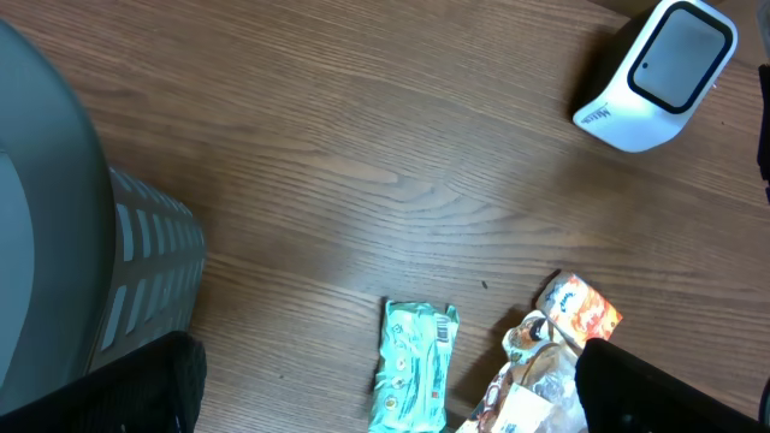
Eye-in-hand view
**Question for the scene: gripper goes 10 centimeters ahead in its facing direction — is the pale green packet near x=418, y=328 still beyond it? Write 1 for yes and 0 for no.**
1

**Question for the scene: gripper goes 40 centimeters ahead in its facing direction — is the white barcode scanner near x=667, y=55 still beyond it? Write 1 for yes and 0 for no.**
0

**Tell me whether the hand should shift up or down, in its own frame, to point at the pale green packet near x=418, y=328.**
down

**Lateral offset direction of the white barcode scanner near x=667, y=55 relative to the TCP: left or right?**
right

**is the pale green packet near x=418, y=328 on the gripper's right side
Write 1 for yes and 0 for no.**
1

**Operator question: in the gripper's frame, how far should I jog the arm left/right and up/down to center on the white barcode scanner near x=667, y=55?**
right 26.0 centimeters, up 4.9 centimeters

